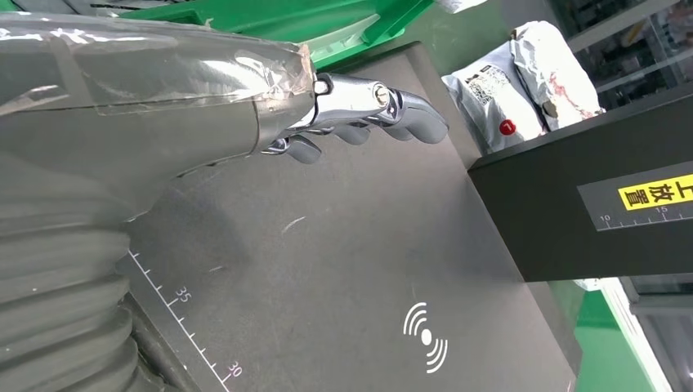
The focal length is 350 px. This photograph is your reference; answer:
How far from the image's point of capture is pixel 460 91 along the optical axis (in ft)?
1.323
